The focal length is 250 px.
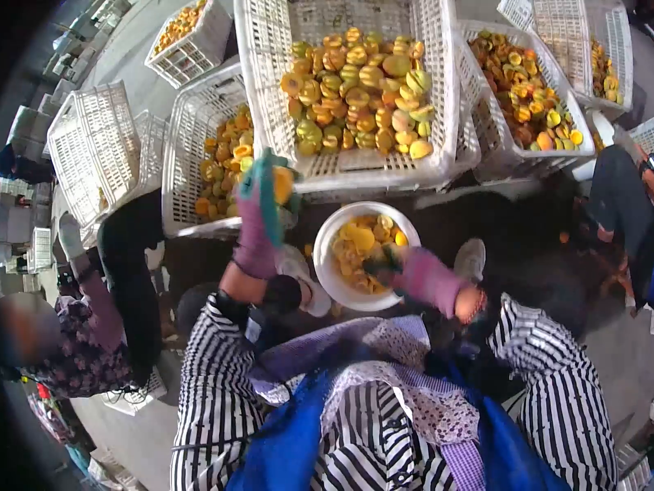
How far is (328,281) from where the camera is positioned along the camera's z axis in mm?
615

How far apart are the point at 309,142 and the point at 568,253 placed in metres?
1.00

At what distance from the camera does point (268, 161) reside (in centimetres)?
28.4

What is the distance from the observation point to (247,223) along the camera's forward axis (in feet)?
0.98

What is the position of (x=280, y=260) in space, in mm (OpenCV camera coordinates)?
(-155, 48, 818)

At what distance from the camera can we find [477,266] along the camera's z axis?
0.66 meters

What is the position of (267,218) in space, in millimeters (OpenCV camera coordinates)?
(-72, -32, 297)

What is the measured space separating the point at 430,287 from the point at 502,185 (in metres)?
0.69

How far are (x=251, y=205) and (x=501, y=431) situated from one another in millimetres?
369

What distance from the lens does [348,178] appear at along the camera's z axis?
0.47 m

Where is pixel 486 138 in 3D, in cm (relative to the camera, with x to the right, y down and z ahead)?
(44.3, -31.1, 56.5)

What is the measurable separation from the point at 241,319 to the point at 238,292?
0.04m

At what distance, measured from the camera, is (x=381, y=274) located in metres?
0.33

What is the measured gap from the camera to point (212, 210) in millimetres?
770

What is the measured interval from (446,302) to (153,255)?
1195 mm

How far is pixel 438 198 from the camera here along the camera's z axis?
768 mm

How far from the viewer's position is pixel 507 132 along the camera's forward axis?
446 mm
